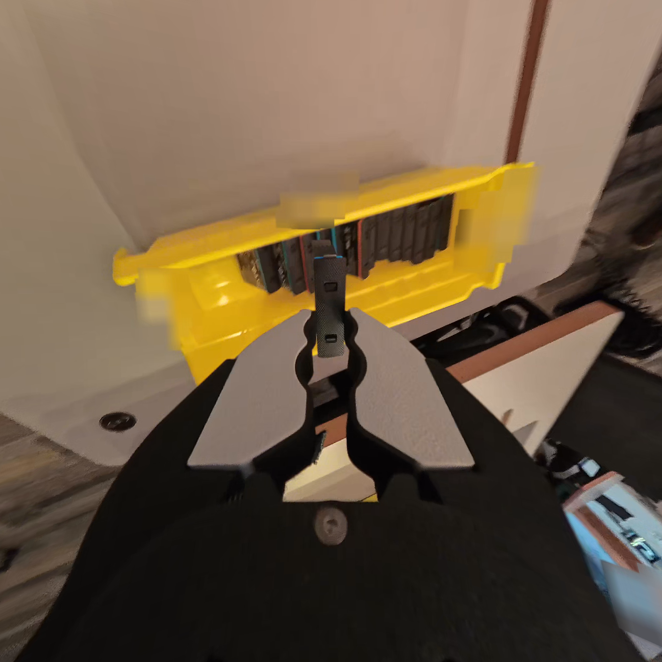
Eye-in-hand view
Is it the point at 58,578 or the point at 134,41 that's farther from the camera? Reply in plain English. Answer: The point at 58,578 is further away.
What's the distance between the point at 134,41 and the point at 332,16? (in centimetres) Round it. Reply in plain English. Answer: Approximately 13 centimetres.
Depth reading at the point at 355,76? (in centimetres) Round it. Reply in plain English. Answer: Roughly 22 centimetres from the viewpoint.
Please determine how far apart the point at 58,578 and the point at 659,184 are. (in centimetres) Round it. Reply in plain English. Answer: Approximately 407 centimetres.
What's the depth of the point at 16,293 in this frame? (in centimetres) Round it. Reply in plain English. Answer: Maybe 22 centimetres.
I'd like the distance from the camera to the point at 496,146. (in centimetres) Round it. Reply in plain English. Answer: Depth: 29 centimetres.
Need to know if the point at 659,184 is further from the camera than the point at 332,16. Answer: Yep
